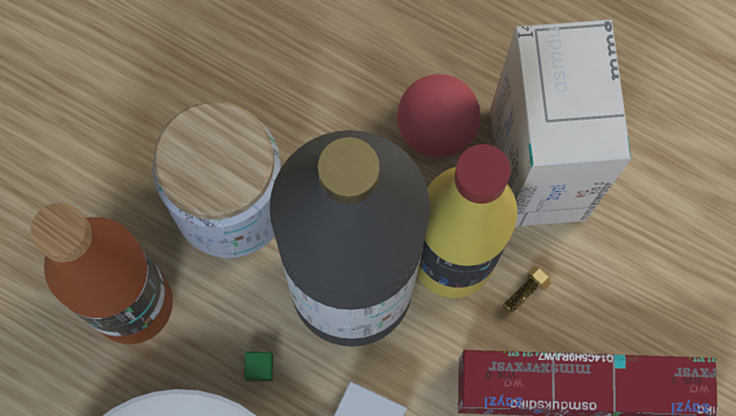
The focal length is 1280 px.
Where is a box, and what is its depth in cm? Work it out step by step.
Position in the image: (585, 384)
Opposite edges: (458, 381), (716, 389)
Apparent size = sqrt((716 - 458)^2 + (389 - 381)^2) = 258 px
Real size ≈ 17.4 cm
Depth = focal length * real size / apparent size = 1280 * 17.4 / 258 = 86.3 cm
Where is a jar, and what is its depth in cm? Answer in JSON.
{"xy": [218, 178], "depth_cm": 81.8}
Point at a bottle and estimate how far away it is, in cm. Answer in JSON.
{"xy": [468, 223], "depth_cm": 75.7}
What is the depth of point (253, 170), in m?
0.820
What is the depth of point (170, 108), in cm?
95.6
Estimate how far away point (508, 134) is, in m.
0.873
